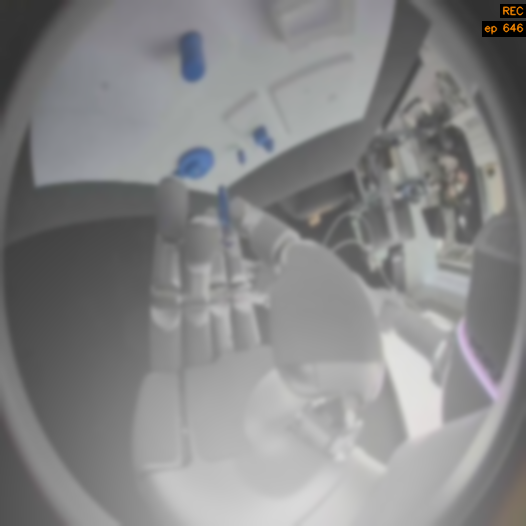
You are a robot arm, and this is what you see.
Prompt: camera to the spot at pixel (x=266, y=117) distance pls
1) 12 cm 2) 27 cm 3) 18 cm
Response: 3

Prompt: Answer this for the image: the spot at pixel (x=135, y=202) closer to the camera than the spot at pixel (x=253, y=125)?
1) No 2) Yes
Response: 1

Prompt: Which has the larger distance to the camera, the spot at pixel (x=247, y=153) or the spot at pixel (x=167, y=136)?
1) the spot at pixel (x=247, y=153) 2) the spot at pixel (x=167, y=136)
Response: 1

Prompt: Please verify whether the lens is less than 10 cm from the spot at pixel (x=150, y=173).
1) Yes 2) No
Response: 2

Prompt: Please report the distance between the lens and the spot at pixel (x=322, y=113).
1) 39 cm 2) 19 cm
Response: 2

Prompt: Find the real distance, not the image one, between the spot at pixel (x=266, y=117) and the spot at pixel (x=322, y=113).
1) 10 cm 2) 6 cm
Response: 1

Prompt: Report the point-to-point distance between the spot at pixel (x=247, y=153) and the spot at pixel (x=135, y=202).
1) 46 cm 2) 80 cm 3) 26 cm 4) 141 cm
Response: 3

